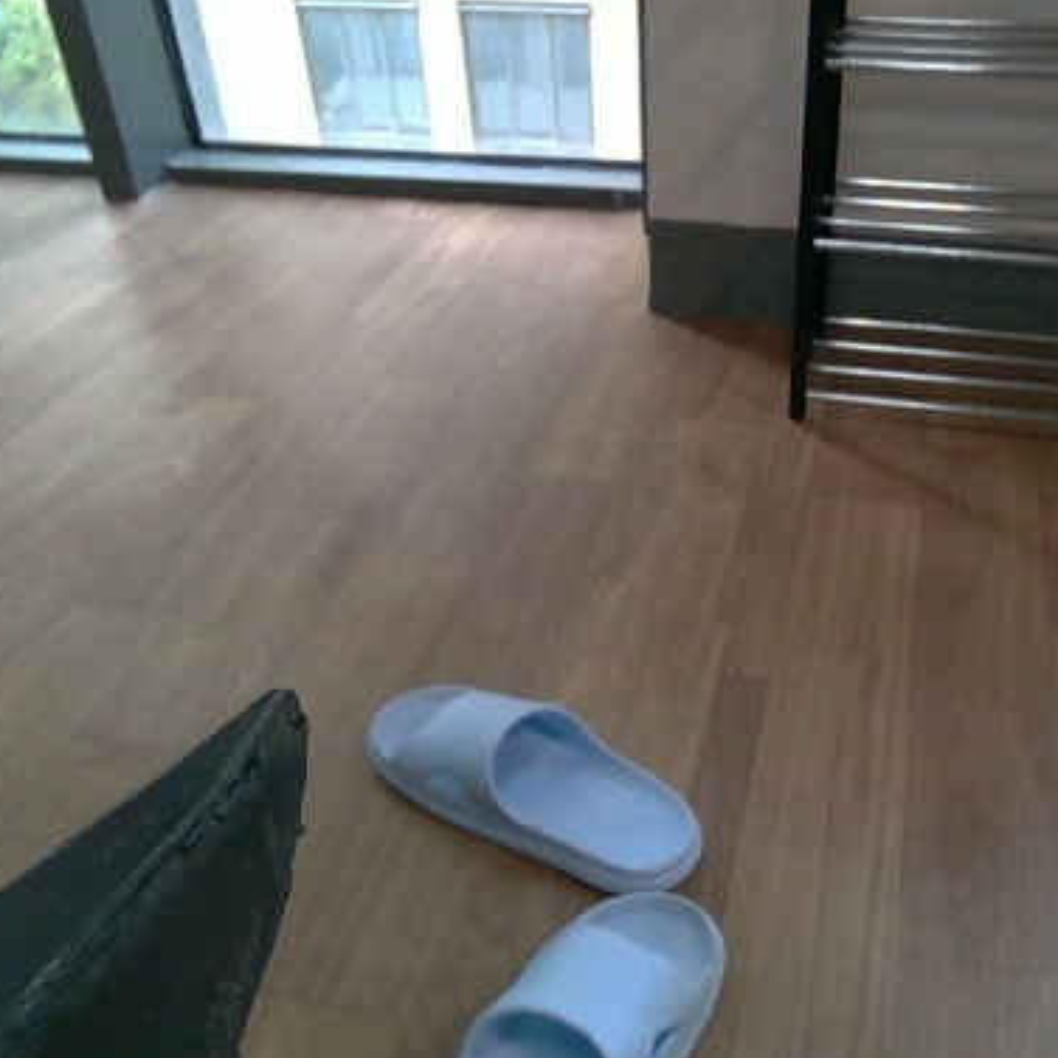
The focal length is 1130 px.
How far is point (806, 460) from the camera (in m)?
1.078
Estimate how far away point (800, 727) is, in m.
0.788
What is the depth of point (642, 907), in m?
0.639
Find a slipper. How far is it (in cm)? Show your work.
Position in the image: (533, 786)
Opposite edges: (509, 847), (570, 713)
Apparent size = √((570 − 509)² + (847 − 713)²) = 147 px
Real size ≈ 9.3 cm
Depth = focal length × real size ÷ apparent size = 1130 × 9.3 ÷ 147 = 71.5 cm
